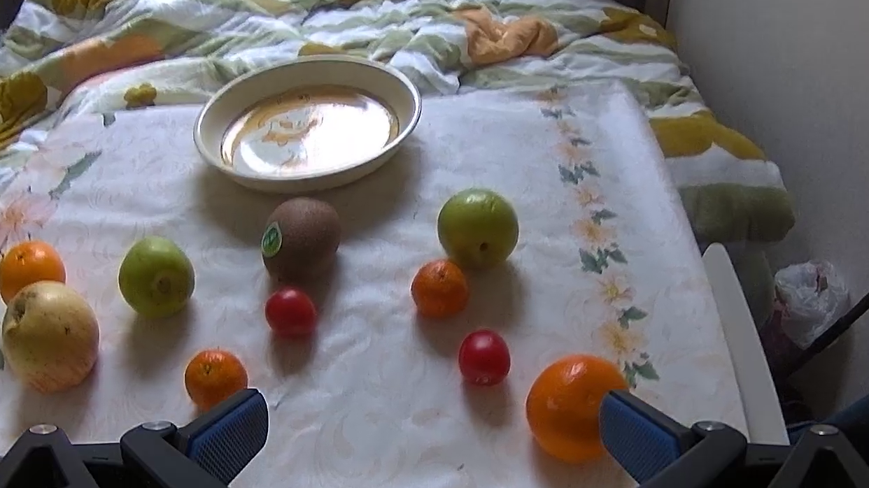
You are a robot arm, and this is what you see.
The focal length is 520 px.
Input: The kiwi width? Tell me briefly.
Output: The true width of the kiwi is 4.7 cm.
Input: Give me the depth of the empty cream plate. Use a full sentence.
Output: From where the picture was taken, the empty cream plate is about 41.7 cm away.
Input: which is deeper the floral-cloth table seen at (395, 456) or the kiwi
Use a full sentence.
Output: As for the floral-cloth table and the kiwi, the farther away is the kiwi.
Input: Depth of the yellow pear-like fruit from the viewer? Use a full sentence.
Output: The z-distance from the camera to the yellow pear-like fruit is 24.6 cm.
